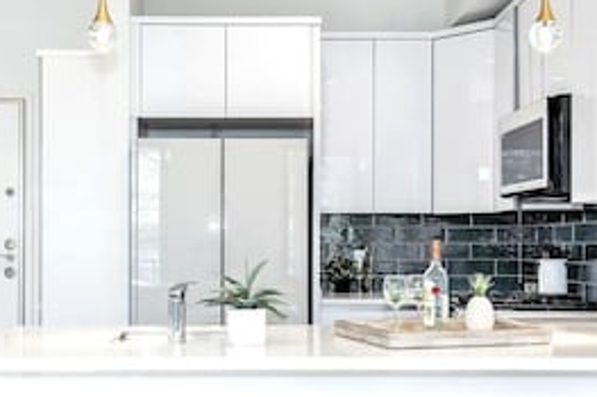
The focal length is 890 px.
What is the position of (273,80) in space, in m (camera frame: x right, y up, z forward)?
(-0.13, 0.60, 4.61)

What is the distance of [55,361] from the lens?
223cm

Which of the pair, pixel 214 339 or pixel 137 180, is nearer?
pixel 214 339

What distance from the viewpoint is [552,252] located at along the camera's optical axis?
4.81 metres

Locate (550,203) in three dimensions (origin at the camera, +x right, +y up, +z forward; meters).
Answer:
(1.15, -0.03, 4.13)

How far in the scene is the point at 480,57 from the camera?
473cm

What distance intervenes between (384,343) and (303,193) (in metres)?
1.98

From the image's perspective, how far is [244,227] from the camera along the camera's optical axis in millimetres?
4350

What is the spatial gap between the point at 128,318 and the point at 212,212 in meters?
0.70

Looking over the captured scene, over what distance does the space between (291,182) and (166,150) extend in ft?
2.10

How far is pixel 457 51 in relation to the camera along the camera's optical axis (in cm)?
485

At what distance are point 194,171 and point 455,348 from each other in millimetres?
2198

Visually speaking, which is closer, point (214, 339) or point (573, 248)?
point (214, 339)

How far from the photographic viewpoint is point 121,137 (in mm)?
4550

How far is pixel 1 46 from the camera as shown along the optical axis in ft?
17.1

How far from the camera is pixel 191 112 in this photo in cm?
457

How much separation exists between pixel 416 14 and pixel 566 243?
1.64 m

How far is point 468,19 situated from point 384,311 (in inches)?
67.5

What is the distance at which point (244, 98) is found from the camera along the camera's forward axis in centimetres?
459

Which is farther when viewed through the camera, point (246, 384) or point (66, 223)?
point (66, 223)

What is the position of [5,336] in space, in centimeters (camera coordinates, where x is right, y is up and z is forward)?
(-92, -44, 274)
